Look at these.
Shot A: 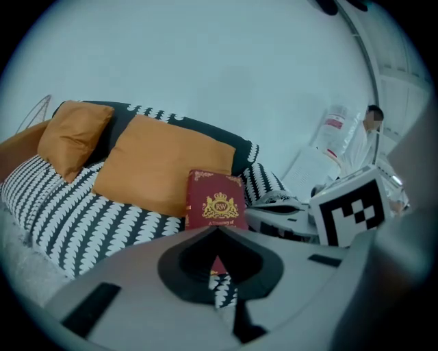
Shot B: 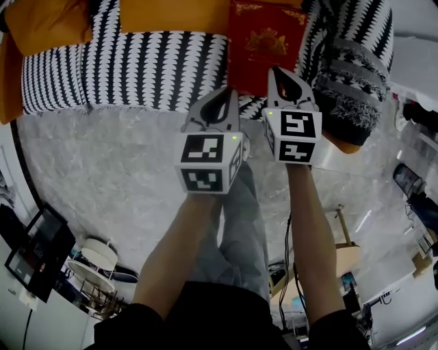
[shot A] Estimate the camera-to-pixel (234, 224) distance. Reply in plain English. From the lens, pixel (234, 224) is about 26.9 cm away.
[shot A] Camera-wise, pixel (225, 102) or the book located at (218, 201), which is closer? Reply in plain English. Depth-wise, of pixel (225, 102) and the book located at (218, 201), the nearer is the book located at (218, 201).
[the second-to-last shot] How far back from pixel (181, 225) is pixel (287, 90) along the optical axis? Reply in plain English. Behind pixel (181, 225), at a greater camera distance, sits pixel (287, 90), by 17.7 cm.
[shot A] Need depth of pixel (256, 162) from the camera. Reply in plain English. The depth of pixel (256, 162) is 62.5 cm.
